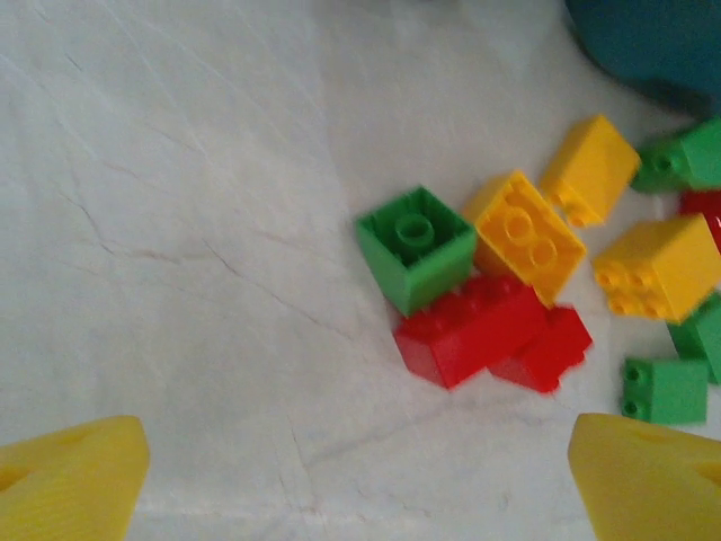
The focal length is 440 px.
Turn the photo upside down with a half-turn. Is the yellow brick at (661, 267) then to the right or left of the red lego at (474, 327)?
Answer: left
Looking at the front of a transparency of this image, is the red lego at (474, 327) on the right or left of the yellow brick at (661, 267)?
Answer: left
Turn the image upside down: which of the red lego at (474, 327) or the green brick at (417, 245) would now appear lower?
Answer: the green brick
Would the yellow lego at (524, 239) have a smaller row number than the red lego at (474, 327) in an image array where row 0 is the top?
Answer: yes
